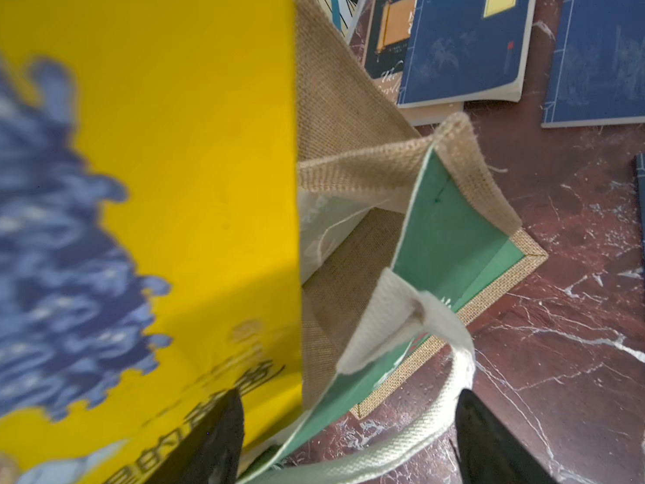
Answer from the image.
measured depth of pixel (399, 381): 312 mm
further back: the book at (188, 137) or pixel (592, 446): pixel (592, 446)
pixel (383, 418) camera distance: 318 mm
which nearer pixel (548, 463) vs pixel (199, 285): pixel (199, 285)
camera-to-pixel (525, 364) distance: 245 mm
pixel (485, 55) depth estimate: 282 mm
